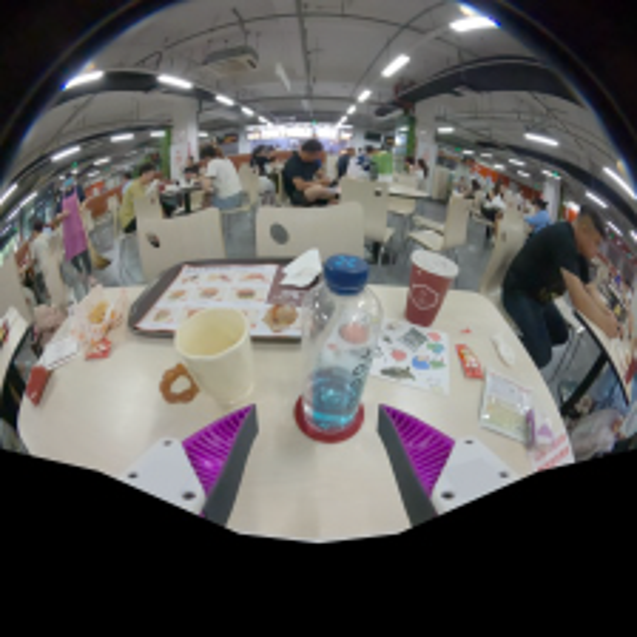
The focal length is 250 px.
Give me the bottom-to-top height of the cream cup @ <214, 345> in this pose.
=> ~10.3cm
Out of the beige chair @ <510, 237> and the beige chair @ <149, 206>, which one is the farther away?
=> the beige chair @ <149, 206>
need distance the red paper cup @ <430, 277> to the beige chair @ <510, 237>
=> ~120.3cm
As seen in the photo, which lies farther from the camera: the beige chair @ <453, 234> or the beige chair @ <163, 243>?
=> the beige chair @ <453, 234>
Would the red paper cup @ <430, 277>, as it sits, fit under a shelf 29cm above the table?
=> yep
